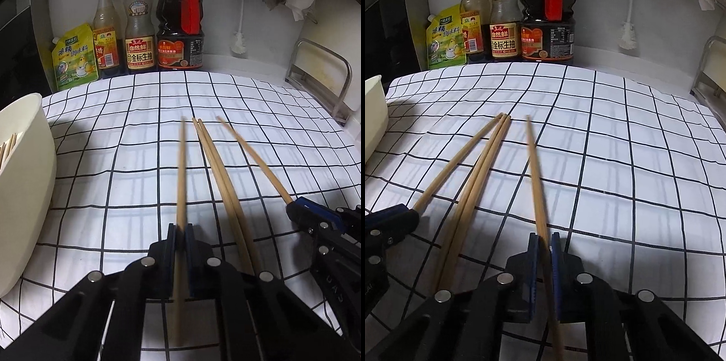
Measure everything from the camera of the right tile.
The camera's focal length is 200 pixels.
(1) Distance from point column 630, row 210 to point column 574, row 270 (cm)?
Solution: approx. 8 cm
(2) What's the range from the camera to point column 574, row 270 (cm)?
Solution: approx. 9 cm
(3) Say which is nearer to the lens: point column 531, row 305 or point column 395, row 187.
Solution: point column 531, row 305
